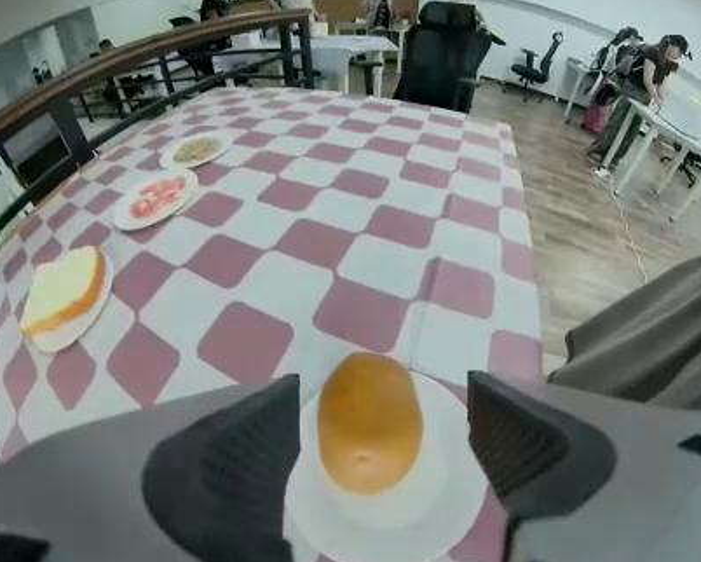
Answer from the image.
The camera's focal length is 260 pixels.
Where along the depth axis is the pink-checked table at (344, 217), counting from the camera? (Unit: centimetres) 34.6 centimetres
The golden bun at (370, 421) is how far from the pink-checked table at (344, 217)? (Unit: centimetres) 25.8 centimetres
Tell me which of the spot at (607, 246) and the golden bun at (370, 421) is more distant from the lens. the spot at (607, 246)
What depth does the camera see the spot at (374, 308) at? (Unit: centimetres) 26.8 centimetres
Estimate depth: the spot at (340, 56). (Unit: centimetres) 132.8 centimetres
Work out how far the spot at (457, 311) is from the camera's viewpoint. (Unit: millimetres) 261 millimetres
